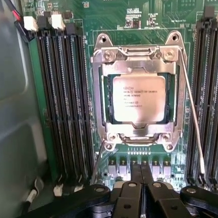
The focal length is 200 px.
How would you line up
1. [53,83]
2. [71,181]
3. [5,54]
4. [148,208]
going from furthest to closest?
[71,181] > [53,83] > [5,54] > [148,208]

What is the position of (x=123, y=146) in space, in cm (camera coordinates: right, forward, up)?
(1.3, 18.4, -3.5)

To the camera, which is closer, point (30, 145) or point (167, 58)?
point (167, 58)

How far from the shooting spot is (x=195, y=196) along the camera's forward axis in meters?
0.093

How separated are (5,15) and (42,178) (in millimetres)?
144

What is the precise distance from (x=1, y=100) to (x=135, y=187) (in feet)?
0.356

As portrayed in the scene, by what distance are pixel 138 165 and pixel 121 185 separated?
3.4 cm

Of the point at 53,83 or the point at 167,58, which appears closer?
the point at 167,58

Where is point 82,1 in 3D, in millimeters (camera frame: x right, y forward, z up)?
(-20, 154, 81)

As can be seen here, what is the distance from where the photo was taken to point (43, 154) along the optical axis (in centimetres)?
19.9

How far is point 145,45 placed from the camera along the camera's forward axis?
0.154m

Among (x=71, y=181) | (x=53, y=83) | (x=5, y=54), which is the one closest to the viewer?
(x=5, y=54)

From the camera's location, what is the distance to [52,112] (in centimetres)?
18.2

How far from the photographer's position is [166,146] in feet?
0.579

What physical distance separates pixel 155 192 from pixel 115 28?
12.1cm

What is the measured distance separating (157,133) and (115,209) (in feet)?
0.331

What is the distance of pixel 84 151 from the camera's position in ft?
0.626

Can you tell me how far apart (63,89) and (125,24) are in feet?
0.243

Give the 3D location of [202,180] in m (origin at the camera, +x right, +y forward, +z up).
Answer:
(0.087, 0.176, -0.067)

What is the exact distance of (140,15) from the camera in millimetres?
150

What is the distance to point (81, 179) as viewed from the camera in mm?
195

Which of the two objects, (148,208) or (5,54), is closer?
(148,208)

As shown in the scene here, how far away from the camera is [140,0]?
14.7 centimetres
